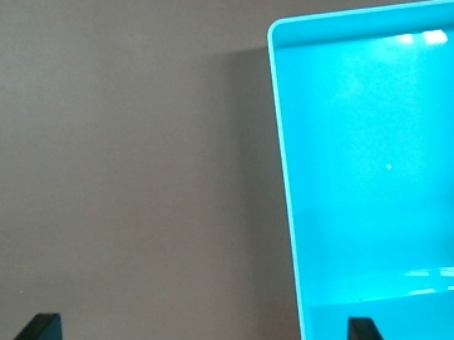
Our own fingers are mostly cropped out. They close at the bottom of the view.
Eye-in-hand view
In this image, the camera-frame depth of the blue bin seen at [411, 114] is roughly 52.5 centimeters.
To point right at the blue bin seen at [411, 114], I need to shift 19.9 centimeters to the right and 5.7 centimeters up.
